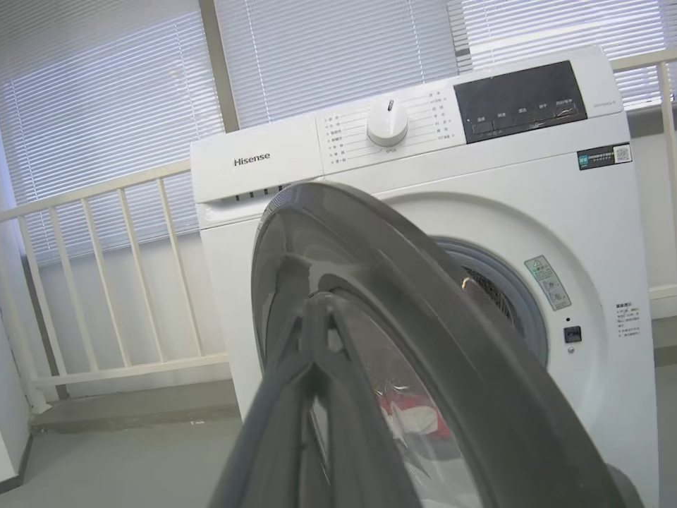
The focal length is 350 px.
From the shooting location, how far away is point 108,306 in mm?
1195

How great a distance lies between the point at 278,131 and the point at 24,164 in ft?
4.231

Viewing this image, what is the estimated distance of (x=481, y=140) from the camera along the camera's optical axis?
44.0 cm

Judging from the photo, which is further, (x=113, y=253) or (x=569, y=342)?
(x=113, y=253)

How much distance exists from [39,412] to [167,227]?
3.091ft

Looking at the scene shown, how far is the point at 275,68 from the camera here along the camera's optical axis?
107.1 centimetres

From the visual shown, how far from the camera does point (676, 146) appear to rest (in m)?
1.073

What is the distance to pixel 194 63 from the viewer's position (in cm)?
108.1

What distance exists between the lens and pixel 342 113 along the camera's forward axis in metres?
0.452

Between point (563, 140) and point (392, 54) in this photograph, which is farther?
point (392, 54)

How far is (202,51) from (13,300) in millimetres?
1090

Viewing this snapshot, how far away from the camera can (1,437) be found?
0.941 m

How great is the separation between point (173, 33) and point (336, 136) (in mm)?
993

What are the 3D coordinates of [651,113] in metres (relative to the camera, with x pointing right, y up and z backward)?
(0.970, 0.437, -1.055)

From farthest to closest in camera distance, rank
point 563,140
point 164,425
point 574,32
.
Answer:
1. point 164,425
2. point 574,32
3. point 563,140

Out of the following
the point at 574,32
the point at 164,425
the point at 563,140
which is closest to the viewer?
the point at 563,140

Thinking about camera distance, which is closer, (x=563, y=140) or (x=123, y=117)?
(x=563, y=140)

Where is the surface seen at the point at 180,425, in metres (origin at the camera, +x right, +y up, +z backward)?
(-0.560, -0.611, -1.203)

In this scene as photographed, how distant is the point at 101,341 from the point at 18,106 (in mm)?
907

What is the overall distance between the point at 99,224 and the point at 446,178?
3.892ft

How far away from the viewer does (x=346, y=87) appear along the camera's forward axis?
41.88 inches

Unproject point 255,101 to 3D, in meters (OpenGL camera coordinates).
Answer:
(-0.266, 0.491, -1.090)

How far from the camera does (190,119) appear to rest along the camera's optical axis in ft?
3.634
